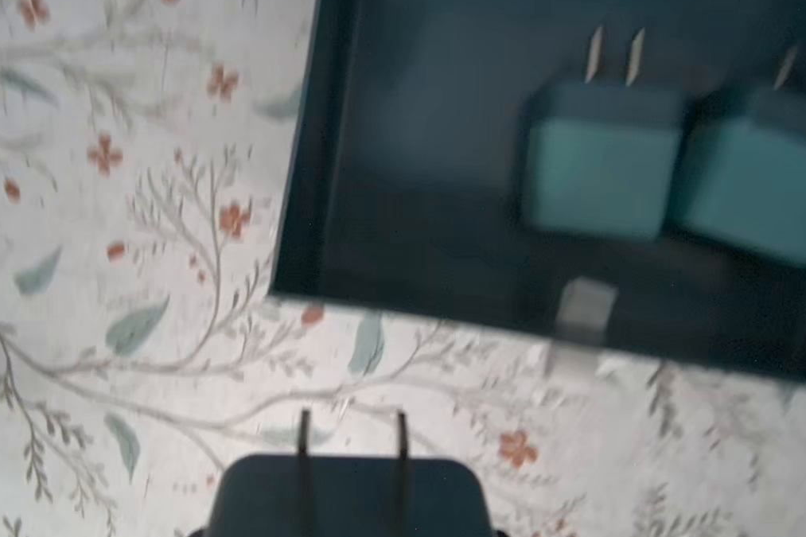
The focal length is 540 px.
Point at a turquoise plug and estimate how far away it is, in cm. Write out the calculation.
Position in the image: (602, 138)
Endpoints: (529, 126), (679, 139)
Size in the image = √((679 − 529)² + (139 − 126)²) = 151 px
Physical size ≈ 4.5 cm
Depth = focal length × physical size / size in the image = 540 × 4.5 / 151 = 16.1 cm
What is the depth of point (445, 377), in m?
0.204
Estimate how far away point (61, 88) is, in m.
0.214
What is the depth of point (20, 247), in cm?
21.9
